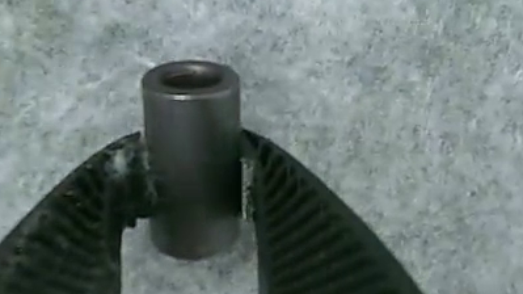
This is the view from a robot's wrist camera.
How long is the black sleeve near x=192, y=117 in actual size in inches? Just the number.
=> 1.5
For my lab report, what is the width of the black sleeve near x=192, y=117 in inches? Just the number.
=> 0.7
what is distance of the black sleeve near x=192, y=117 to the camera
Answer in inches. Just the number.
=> 4.2
